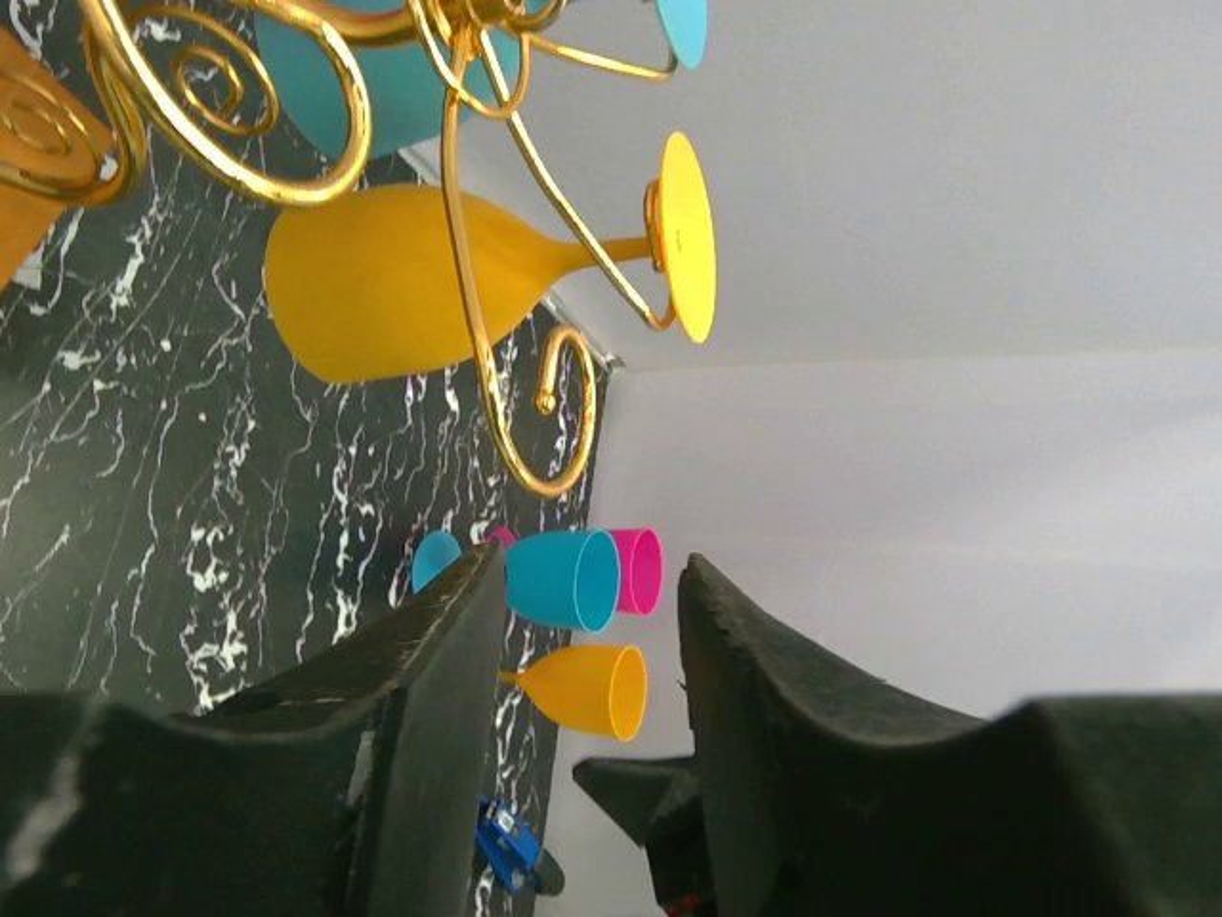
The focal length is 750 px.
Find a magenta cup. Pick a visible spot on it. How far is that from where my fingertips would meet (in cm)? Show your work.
Where the fingertips would meet: pixel (588, 559), depth ≈ 14.9 cm
Magenta cup: pixel (642, 564), depth ≈ 71.8 cm
Ahead = object depth - fingertip depth = 71.8 - 14.9 = 56.9 cm
Right of the fingertips ≈ 4.5 cm
Down from the fingertips ≈ 7.8 cm
Distance = sqrt(ahead^2 + right^2 + down^2) = sqrt(56.9^2 + 4.5^2 + 7.8^2) = 57.6 cm
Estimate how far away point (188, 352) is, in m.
0.46
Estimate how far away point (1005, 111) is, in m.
0.57
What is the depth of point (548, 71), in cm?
59.1
